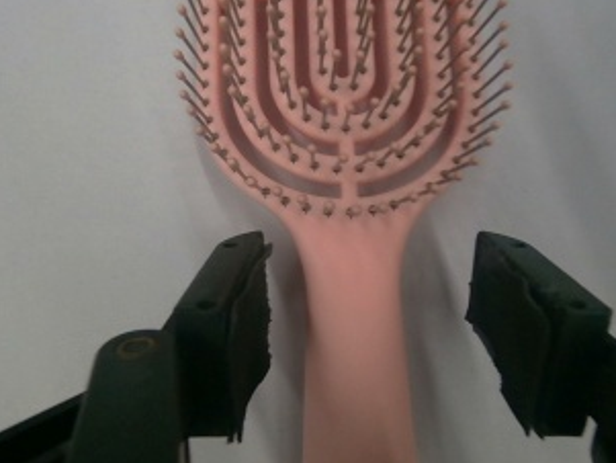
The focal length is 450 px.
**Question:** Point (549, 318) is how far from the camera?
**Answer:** 6.6 centimetres

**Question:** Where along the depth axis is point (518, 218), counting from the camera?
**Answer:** 11.0 centimetres

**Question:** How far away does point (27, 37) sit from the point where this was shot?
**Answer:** 11.5 centimetres

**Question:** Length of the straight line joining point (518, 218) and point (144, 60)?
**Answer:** 10.3 centimetres

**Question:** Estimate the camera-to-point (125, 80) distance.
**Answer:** 11.4 centimetres

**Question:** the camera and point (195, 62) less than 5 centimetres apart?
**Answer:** no

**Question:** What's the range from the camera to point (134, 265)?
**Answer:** 11.2 centimetres

